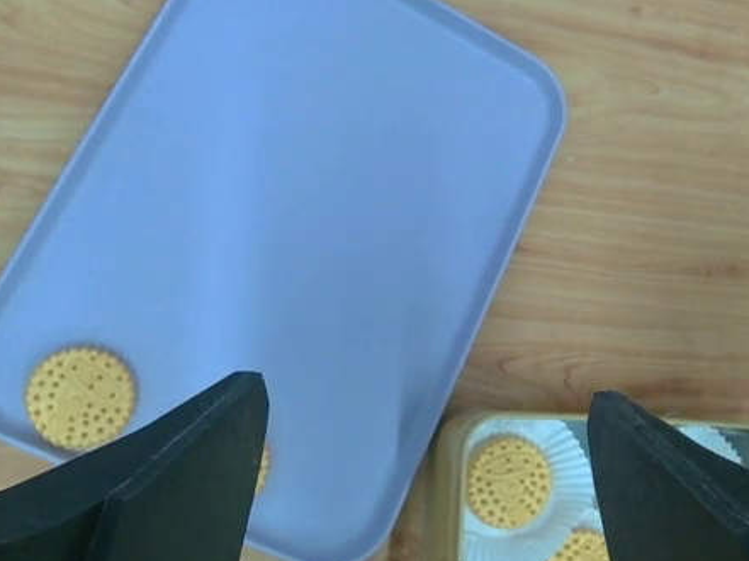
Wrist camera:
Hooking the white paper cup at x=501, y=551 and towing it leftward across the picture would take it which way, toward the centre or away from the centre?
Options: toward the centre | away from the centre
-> toward the centre
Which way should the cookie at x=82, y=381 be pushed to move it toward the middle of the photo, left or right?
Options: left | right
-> right
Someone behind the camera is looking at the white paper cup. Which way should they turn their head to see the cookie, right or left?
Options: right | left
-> left
